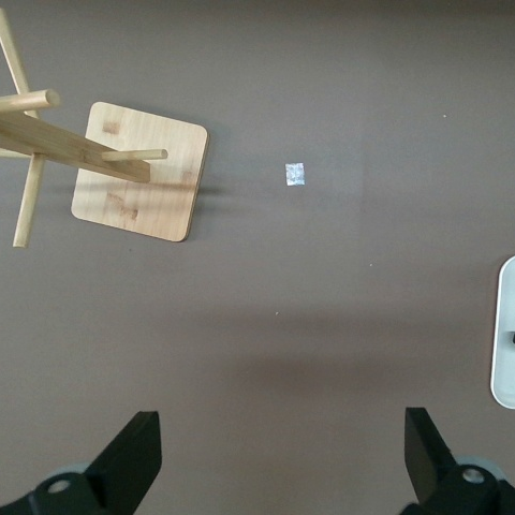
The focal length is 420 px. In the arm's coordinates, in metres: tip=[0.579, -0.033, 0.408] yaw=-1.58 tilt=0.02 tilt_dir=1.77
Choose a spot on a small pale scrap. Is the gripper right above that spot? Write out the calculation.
Small pale scrap: pixel (296, 173)
Where the gripper would land: (310, 279)
Offset right in the picture ≈ -0.015 m
Offset up in the picture ≈ 0.146 m
Picture right, in the arm's axes = (cos(yaw), sin(yaw)) = (cos(-1.58), sin(-1.58)) = (-0.009, -1.000)
Picture up, in the arm's axes = (-sin(yaw), cos(yaw)) = (1.000, -0.009)
Move = offset right × picture right + offset up × picture up = -0.015 × (-0.009, -1.000) + 0.146 × (1.000, -0.009) = (0.146, 0.014) m
New position = tip + move = (0.579, -0.033) + (0.146, 0.014) = (0.725, -0.019) m
Distance to move = √(0.146² + 0.014²) = 0.147 m
Lined up (within 0.02 m)? 0.147 ≥ 0.02, so no
